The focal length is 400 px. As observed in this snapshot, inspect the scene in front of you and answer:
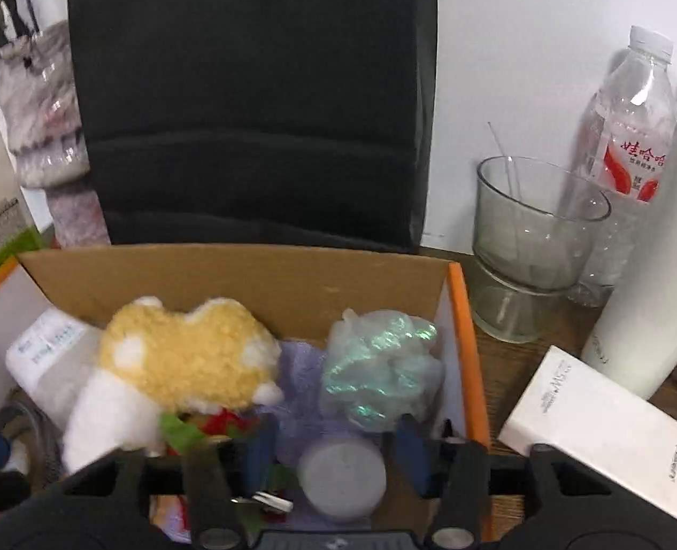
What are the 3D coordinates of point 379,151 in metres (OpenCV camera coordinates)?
(0.021, -0.065, 0.201)

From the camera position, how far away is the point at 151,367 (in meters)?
0.174

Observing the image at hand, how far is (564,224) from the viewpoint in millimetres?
182

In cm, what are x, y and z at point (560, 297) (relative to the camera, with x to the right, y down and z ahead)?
(14.0, 1.0, 22.4)

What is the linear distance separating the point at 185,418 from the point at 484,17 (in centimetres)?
31.5

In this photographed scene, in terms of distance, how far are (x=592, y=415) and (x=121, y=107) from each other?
1.154 feet

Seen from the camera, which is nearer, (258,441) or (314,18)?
(258,441)

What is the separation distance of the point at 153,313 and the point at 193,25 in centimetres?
16.8

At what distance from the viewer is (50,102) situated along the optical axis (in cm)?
24.2

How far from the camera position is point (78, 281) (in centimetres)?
24.8

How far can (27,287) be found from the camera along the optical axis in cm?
24.6

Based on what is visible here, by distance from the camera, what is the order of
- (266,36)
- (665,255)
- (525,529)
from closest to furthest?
(525,529) < (665,255) < (266,36)

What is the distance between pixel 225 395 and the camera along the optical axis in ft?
0.569

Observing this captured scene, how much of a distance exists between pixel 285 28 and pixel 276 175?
0.089 meters

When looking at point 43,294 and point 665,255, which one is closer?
point 665,255

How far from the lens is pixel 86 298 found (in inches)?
10.07

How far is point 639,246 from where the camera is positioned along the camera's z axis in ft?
0.567

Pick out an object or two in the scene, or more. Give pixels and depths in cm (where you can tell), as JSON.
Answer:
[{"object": "black paper bag", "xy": [252, 91], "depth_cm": 20.5}, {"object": "white flat box", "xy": [609, 435], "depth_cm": 16.2}, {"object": "iridescent wrap", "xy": [378, 365], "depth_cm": 17.1}, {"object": "glass", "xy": [535, 242]}, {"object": "blurred white-lidded jar", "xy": [341, 479], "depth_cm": 16.9}, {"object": "water bottle", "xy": [631, 130]}]
